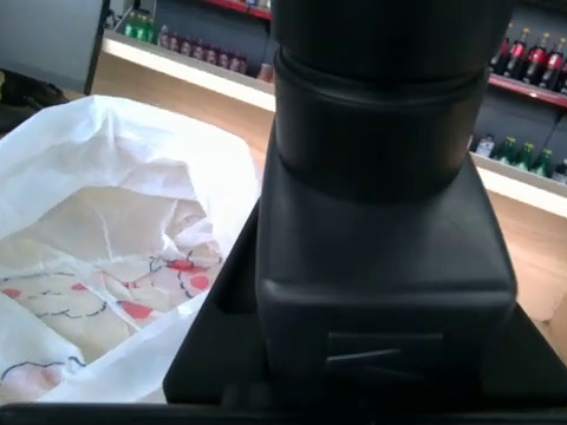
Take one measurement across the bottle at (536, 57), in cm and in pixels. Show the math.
Physical span ~ 23.9 cm
Endpoints: (529, 82), (544, 33)
Apparent span = sqrt((544 - 529)**2 + (82 - 33)**2) = 51 px
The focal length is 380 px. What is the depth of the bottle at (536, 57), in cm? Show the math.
Depth = focal length * physical span / apparent span = 380 * 23.9 / 51 = 178.1 cm
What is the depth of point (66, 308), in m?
0.30
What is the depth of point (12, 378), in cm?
22.9
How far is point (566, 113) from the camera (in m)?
1.83
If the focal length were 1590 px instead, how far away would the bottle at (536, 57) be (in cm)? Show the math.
Depth = focal length * physical span / apparent span = 1590 * 23.9 / 51 = 745.1 cm
